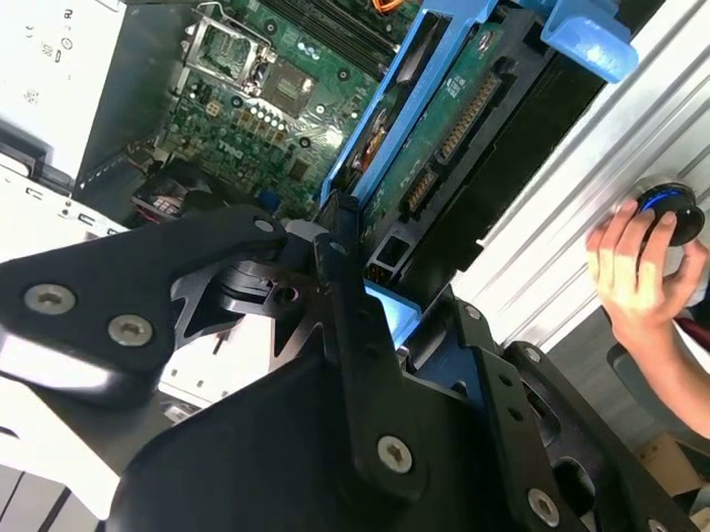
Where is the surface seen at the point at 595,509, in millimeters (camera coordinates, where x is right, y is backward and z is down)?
(48, -86, 49)

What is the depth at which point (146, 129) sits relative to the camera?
40.6 centimetres

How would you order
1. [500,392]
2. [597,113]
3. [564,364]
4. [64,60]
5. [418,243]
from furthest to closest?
[564,364], [597,113], [64,60], [418,243], [500,392]

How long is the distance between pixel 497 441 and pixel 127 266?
72 mm

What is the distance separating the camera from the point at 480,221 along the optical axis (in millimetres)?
118

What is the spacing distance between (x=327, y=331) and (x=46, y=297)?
4.7 cm

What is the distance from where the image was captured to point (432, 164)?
11.6 cm

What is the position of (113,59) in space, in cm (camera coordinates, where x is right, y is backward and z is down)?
(-15.2, -27.6, -13.0)

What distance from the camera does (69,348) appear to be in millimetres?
60

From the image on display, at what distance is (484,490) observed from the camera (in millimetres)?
72

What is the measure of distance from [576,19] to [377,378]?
83 millimetres

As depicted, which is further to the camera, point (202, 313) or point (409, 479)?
point (202, 313)

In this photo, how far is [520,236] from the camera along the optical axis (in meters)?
0.51

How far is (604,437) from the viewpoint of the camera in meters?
0.10

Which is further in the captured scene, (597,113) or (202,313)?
(597,113)

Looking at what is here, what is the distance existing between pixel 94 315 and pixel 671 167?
55.1 centimetres

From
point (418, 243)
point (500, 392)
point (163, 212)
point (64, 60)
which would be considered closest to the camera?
point (500, 392)

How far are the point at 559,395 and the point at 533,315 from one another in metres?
0.49

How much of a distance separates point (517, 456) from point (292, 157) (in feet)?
1.33

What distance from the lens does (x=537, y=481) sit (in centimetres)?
7.2

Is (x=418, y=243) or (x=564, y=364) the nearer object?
(x=418, y=243)

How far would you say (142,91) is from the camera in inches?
13.77

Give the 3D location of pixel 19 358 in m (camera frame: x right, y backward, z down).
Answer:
(-0.046, -0.060, 0.013)
